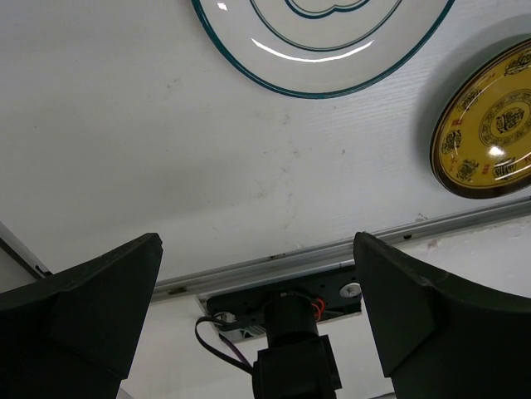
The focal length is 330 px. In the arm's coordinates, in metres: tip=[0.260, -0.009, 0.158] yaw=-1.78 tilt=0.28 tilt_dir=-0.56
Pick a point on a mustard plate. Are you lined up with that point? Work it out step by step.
Mustard plate: at (489, 133)
Where the gripper would land: (242, 120)
Error right in the image: about 0.224 m
Error up in the image: about -0.019 m
Image right, in the arm's axes = (cos(yaw), sin(yaw)) = (cos(-1.78), sin(-1.78)) = (-0.208, -0.978)
Image up, in the arm's axes = (-sin(yaw), cos(yaw)) = (0.978, -0.208)
Move = error right * image right + error up * image up = 0.224 * (-0.208, -0.978) + (-0.019) * (0.978, -0.208) = (-0.065, -0.215) m
Target = tip + move = (0.260, -0.009) + (-0.065, -0.215) = (0.195, -0.224) m
Length of the move = sqrt((-0.065)^2 + (-0.215)^2) = 0.225 m
Lined up (within 0.02 m)? 0.225 >= 0.02, so no
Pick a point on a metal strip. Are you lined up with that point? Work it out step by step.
Metal strip: at (332, 249)
Where the gripper would land: (242, 120)
Error right in the image: about 0.096 m
Error up in the image: about -0.166 m
Image right, in the arm's axes = (cos(yaw), sin(yaw)) = (cos(-1.78), sin(-1.78)) = (-0.208, -0.978)
Image up, in the arm's axes = (-sin(yaw), cos(yaw)) = (0.978, -0.208)
Move = error right * image right + error up * image up = 0.096 * (-0.208, -0.978) + (-0.166) * (0.978, -0.208) = (-0.182, -0.059) m
Target = tip + move = (0.260, -0.009) + (-0.182, -0.059) = (0.078, -0.068) m
Length of the move = sqrt((-0.182)^2 + (-0.059)^2) = 0.191 m
Lined up (within 0.02 m)? 0.191 >= 0.02, so no
